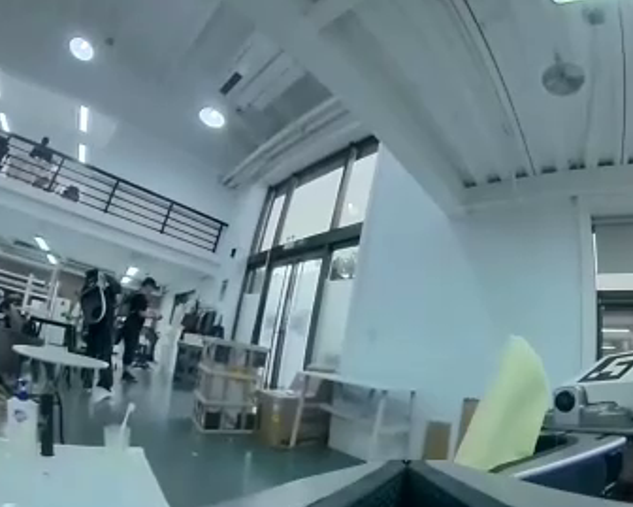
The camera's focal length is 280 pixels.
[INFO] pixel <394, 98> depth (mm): 1832
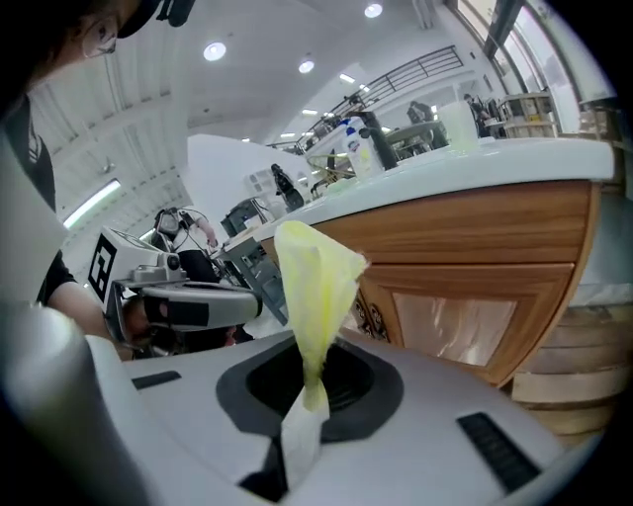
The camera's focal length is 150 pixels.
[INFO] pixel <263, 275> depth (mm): 1172
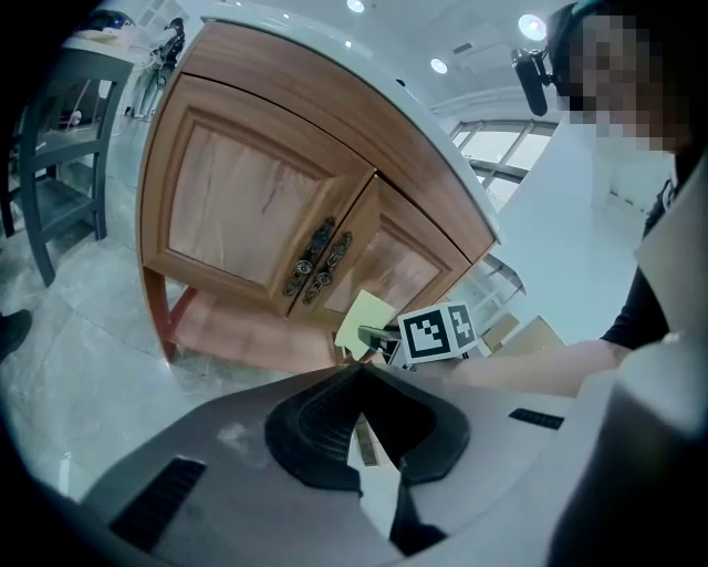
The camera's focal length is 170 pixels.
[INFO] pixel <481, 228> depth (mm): 256
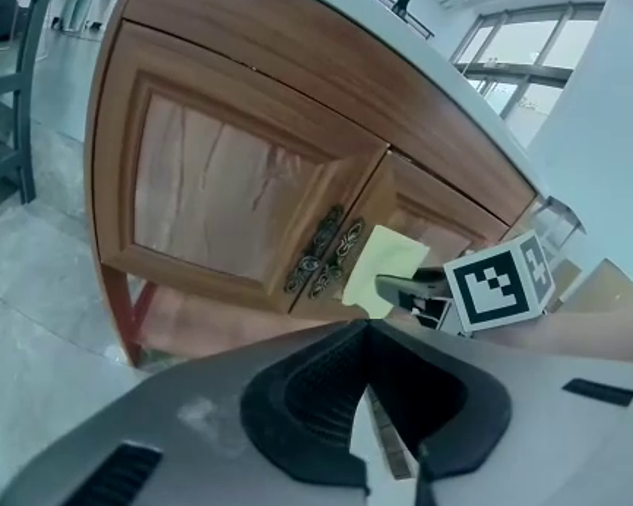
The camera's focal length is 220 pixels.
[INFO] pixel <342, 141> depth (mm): 181
